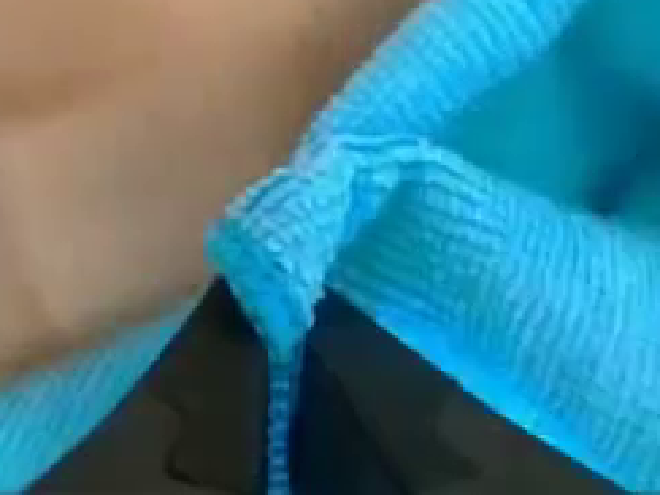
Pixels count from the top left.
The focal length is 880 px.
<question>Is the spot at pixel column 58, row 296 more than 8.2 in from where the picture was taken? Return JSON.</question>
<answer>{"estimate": false}</answer>
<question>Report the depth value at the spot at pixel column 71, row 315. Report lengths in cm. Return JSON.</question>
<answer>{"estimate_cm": 12.3}</answer>
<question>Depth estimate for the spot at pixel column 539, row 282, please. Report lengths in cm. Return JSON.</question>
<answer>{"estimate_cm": 11.0}</answer>
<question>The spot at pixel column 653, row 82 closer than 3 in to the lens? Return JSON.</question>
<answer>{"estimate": false}</answer>
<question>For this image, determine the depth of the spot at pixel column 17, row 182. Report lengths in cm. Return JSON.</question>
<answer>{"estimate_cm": 10.8}</answer>
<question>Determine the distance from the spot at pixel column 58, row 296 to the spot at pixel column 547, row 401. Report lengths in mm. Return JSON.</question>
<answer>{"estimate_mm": 65}</answer>
